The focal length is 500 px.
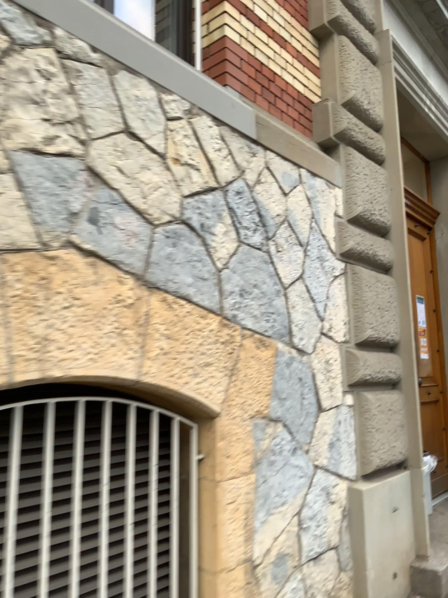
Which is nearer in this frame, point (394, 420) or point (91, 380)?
point (91, 380)

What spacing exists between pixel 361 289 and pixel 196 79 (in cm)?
158

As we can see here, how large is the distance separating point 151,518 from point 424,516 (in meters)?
2.14

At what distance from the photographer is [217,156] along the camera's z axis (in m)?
2.27

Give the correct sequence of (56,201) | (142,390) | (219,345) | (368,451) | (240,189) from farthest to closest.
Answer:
1. (368,451)
2. (240,189)
3. (219,345)
4. (142,390)
5. (56,201)

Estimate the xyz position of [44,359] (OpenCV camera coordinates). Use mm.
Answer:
(-542, 204, 1504)

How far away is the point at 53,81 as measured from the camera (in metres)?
1.65

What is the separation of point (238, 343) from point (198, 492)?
0.64 metres

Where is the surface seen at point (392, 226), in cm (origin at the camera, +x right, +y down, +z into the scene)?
(115, -45, 336)

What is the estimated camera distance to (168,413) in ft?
6.74

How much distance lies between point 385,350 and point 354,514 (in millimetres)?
991

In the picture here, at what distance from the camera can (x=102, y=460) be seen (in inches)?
67.7

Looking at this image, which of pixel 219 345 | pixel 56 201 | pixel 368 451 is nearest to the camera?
pixel 56 201

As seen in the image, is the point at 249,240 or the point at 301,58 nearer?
the point at 249,240

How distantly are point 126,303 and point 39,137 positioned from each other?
0.62m

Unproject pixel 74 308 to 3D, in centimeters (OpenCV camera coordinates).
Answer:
(-48, 5, 162)

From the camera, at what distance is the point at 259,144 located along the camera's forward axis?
101 inches

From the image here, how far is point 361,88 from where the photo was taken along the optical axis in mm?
3471

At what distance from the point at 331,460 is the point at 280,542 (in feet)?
1.84

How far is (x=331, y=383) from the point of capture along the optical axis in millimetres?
2795

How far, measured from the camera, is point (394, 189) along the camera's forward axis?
11.2 ft

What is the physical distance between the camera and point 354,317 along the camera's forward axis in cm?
299
